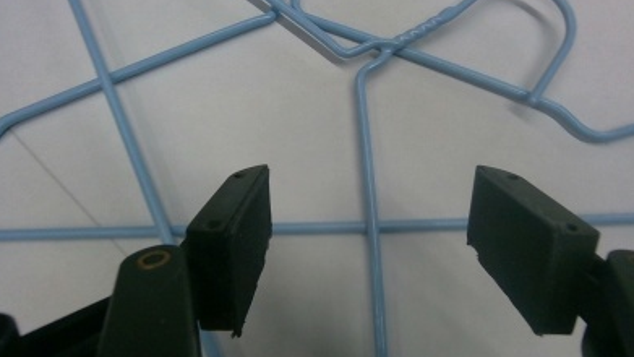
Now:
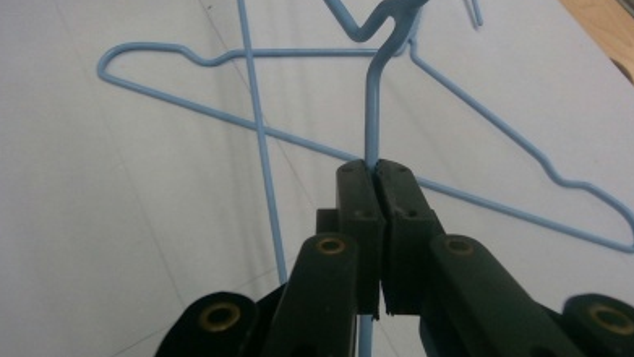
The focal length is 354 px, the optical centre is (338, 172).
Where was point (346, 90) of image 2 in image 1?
[205, 112]
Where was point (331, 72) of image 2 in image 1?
[174, 91]
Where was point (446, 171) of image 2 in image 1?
[402, 189]
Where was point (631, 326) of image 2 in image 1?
on the gripper
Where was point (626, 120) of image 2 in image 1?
out of view
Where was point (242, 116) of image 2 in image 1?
[51, 220]
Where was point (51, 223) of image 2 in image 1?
out of view
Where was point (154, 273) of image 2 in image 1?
out of view
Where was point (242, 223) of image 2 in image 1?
out of view
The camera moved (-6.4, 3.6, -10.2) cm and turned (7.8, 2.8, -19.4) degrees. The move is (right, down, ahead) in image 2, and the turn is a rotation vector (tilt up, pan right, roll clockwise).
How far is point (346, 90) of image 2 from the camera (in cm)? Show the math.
Match in image 1: (205, 112)
Lens distortion: small
Corrected for the turn = (205, 112) rotated by (-7.8, -2.8, 19.4) degrees = (208, 116)
Disparity in x = 208 - 346 = -138 px
Pixels from centre = 208 - 338 = -130 px
Depth = (focal length * move right - pixels from centre * move ahead) / disparity = (354 * (-6.4) - (-130) * (-10.2)) / (-138) = (-2265.6 - 1326) / (-138) = -3591.6 / (-138) = 26.0 cm
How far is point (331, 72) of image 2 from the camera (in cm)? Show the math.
Match in image 1: (174, 91)
Lens distortion: small
Corrected for the turn = (174, 91) rotated by (-7.8, -2.8, 19.4) degrees = (187, 87)
Disparity in x = 187 - 331 = -144 px
Pixels from centre = 187 - 338 = -151 px
Depth = (focal length * move right - pixels from centre * move ahead) / disparity = (354 * (-6.4) - (-151) * (-10.2)) / (-144) = (-2265.6 - 1540.2) / (-144) = -3805.8 / (-144) = 26.4 cm
